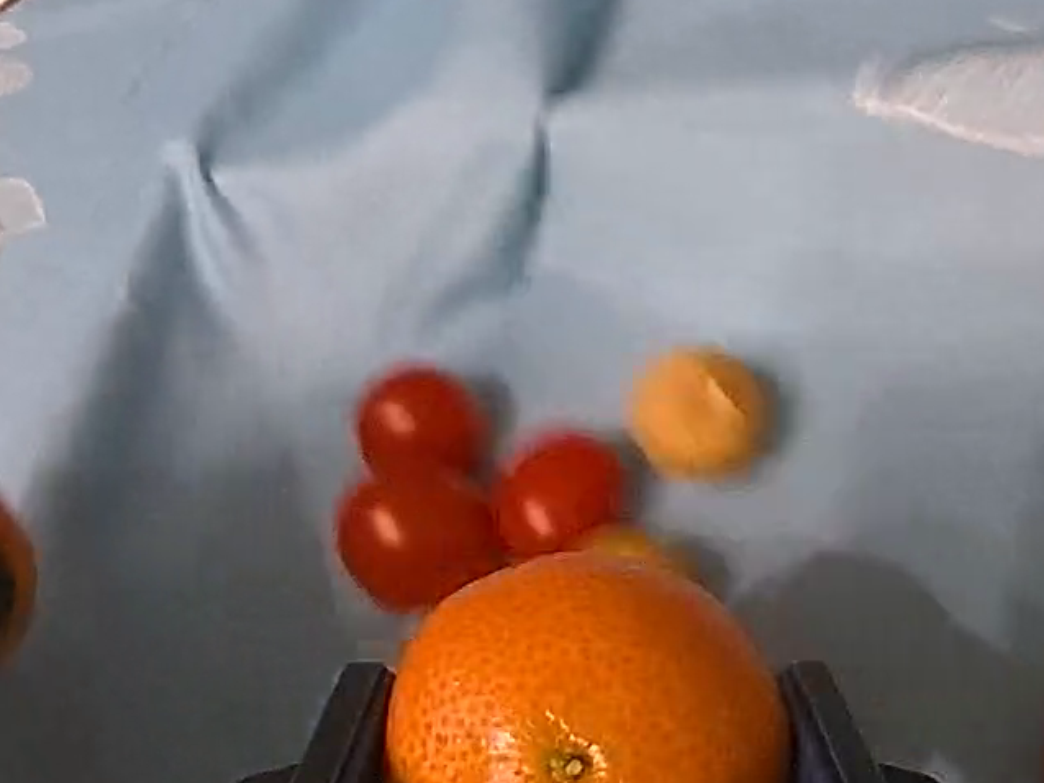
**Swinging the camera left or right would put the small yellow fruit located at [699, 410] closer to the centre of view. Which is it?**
right

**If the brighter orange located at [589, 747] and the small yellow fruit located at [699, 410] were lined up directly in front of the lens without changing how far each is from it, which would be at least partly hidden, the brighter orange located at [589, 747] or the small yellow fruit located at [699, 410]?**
the small yellow fruit

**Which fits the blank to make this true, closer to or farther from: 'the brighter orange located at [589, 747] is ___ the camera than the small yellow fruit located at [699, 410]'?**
closer to

